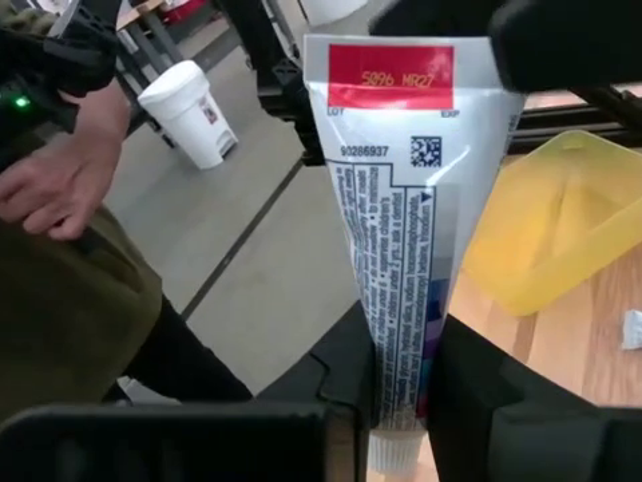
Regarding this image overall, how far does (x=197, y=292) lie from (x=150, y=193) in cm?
146.0

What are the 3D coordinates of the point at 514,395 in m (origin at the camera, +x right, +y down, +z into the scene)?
(0.027, 0.022, 0.059)

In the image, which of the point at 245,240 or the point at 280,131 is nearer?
the point at 245,240

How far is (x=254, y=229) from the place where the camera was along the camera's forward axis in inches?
94.96

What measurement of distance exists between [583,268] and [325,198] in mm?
1977

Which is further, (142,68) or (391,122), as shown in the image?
(142,68)

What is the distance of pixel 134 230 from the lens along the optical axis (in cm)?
303.3

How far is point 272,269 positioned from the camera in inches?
82.50

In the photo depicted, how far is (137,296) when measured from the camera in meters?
0.774

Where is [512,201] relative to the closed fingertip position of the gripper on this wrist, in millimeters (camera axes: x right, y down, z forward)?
(187, -62, 344)

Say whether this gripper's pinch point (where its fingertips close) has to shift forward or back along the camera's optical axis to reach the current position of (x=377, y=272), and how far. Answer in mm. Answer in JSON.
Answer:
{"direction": "back", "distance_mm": 31}

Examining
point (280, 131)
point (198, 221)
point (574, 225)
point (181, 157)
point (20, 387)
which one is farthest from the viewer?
point (181, 157)

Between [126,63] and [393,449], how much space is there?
3818 millimetres

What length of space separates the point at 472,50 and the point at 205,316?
6.920 feet

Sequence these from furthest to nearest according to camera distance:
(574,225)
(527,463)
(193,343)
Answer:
(193,343), (574,225), (527,463)

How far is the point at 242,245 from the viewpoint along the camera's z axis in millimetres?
2356

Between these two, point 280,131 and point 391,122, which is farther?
point 280,131

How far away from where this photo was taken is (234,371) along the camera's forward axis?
1.735 meters

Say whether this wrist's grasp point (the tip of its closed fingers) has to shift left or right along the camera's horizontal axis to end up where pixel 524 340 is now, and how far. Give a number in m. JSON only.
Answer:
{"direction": "right", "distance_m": 0.165}

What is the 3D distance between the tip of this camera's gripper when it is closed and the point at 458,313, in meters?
0.347

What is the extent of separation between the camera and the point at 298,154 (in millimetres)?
2813

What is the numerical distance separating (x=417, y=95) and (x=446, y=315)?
0.040 meters

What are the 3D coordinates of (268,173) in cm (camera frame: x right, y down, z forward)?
(-33.1, -43.1, 281.4)

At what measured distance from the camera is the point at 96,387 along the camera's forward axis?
0.711 metres

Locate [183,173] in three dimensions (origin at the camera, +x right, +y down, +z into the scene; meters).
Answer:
(-1.030, -0.511, 3.375)

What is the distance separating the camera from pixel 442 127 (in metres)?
0.067

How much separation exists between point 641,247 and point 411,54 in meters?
0.434
